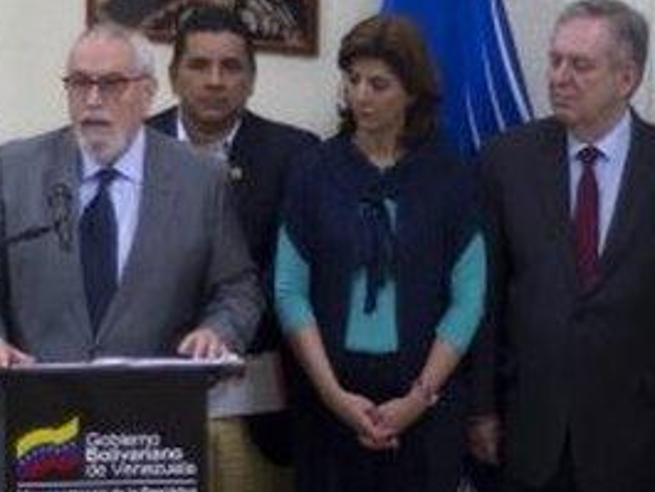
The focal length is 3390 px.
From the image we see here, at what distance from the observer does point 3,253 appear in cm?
806

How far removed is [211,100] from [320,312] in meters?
0.61

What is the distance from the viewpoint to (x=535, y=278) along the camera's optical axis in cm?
815

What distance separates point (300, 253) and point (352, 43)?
0.52 m

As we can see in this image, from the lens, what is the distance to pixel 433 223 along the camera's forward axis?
8.11 metres

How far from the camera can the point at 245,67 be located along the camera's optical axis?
836 centimetres

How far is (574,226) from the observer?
8156 millimetres

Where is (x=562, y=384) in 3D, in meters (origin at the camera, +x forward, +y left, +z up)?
(8.11, -0.56, -0.33)

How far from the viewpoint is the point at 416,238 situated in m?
8.11

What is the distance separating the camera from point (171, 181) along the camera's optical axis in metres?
8.06

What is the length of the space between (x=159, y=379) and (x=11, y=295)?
26.9 inches

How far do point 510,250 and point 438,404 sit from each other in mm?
421

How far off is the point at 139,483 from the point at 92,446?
14 centimetres

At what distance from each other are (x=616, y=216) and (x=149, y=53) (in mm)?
1209

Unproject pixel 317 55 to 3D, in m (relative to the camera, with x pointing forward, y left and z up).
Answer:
(9.14, 0.03, 0.51)

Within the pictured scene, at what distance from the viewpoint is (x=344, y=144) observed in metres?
8.22

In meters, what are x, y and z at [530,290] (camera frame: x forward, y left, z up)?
(8.15, -0.48, -0.11)

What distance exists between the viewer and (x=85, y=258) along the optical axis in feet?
26.3
